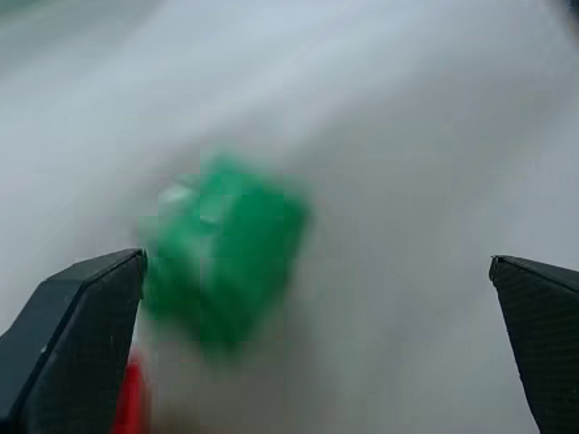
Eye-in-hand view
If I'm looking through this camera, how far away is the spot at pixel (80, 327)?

6.8 cm

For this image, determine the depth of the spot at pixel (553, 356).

8.0 cm

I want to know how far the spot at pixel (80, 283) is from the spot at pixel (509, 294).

7.6 cm

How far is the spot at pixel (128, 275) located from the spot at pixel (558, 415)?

7.4 cm

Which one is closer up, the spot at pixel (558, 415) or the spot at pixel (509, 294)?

the spot at pixel (558, 415)

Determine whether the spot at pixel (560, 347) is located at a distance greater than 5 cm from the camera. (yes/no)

yes

